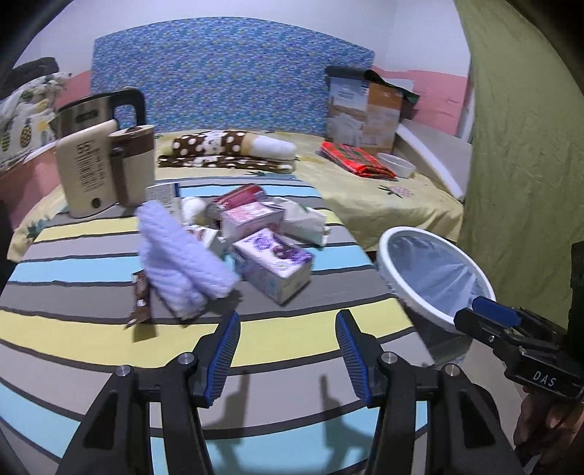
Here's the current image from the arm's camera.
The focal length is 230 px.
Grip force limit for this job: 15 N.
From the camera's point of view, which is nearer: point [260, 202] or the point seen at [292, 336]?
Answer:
The point seen at [292, 336] is closest.
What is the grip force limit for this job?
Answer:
15 N
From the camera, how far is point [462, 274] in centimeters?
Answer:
Close to 34.7 centimeters.
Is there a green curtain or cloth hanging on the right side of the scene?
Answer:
Yes, there is.
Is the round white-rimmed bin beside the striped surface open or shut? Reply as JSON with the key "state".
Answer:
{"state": "open"}
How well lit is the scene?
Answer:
The scene is brightly and fairly evenly lit.
